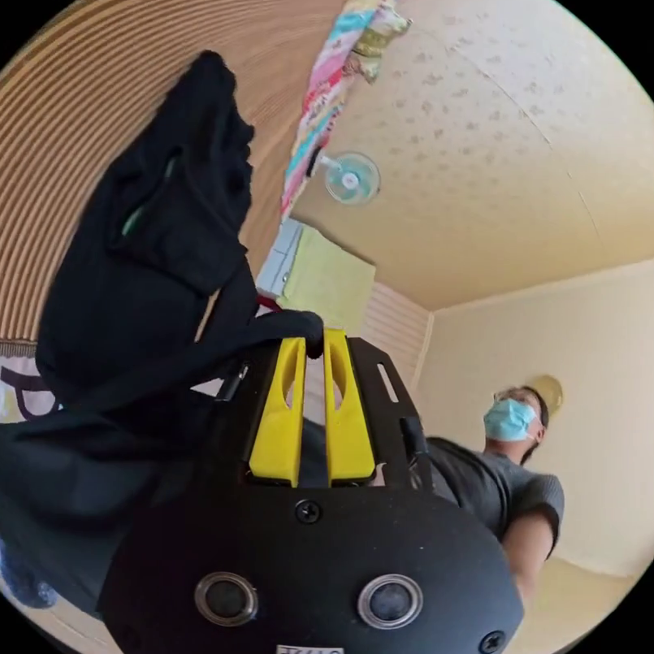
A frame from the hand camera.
Operator: Not the pixel distance, the real one: how far is point (478, 228) from point (482, 166)?
Robot: 2.2 ft
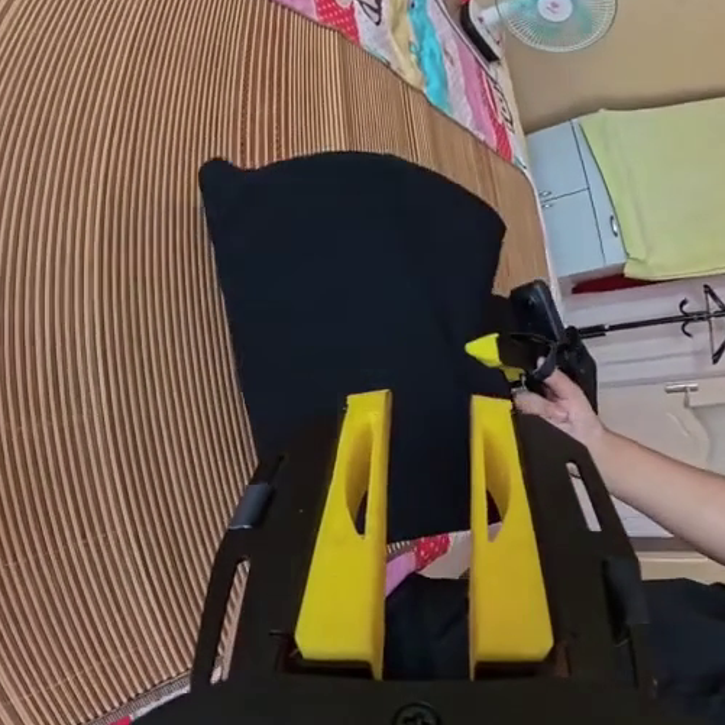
Operator: Not the pixel distance, the real one: how far is point (666, 403) from point (539, 159)?
Robot: 5.8 ft
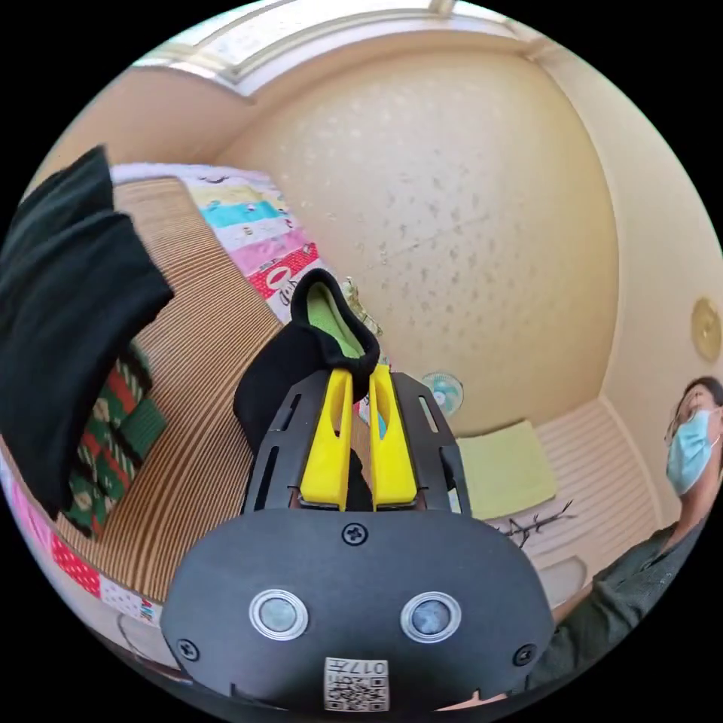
Operator: Not the pixel distance, the real one: how far is point (254, 251) from point (332, 238)?
Robot: 2.4 ft
